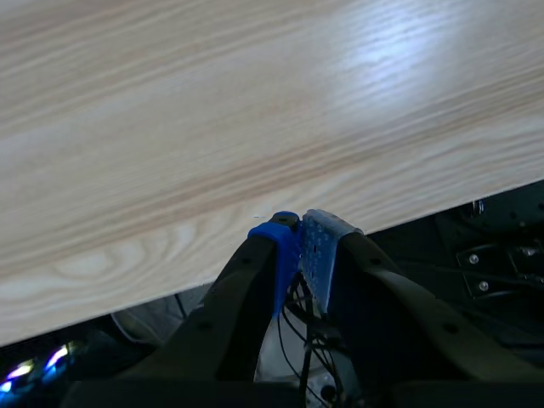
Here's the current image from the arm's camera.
Question: How far is the surface at (401,40) located from the surface at (47,75)?
A) 8.2 inches
B) 5.2 inches
Answer: A

Question: Guess how far the surface at (91,306) is from the lens.
A) 5.1 inches
B) 7.3 inches
Answer: B

Question: For this image, determine the depth of the surface at (401,40).
A) 3.4 inches
B) 6.9 inches
Answer: B

Question: Need the camera-distance difference: the surface at (114,163) minus the surface at (343,314).
A) 3.8 inches
B) 2.1 inches
Answer: A

Question: Could you estimate how far the surface at (47,75) is from the camera?
A) 8.0 inches
B) 11.4 inches
C) 16.3 inches
D) 23.4 inches
Answer: A

Question: Report the depth value at the surface at (32,207).
A) 16.7 inches
B) 7.7 inches
Answer: B

Question: distance the surface at (114,163) and the surface at (91,306)
A) 1.7 inches
B) 11.1 inches
C) 3.2 inches
D) 6.0 inches
Answer: C

Question: Work out how far the surface at (61,156) is from the camera's viewpoint.
A) 7.7 inches
B) 2.2 inches
C) 4.1 inches
Answer: A

